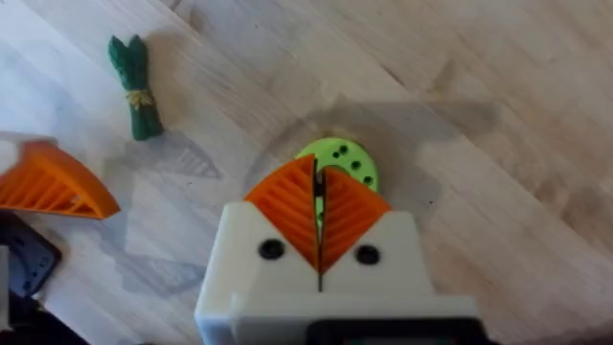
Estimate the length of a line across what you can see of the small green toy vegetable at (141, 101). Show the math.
Real size ≈ 8.9 cm
Endpoints: (126, 46), (152, 136)
Size in the image = √((152 - 126)² + (136 - 46)²) = 94 px
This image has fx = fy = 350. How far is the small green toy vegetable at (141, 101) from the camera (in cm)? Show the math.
Distance = focal length × real size / size in the image = 350 × 8.9 / 94 = 33.1 cm
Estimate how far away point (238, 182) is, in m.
0.370
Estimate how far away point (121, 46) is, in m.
0.333
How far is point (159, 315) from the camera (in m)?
0.398
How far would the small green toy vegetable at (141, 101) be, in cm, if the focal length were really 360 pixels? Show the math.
Distance = focal length × real size / size in the image = 360 × 8.9 / 94 = 34.1 cm
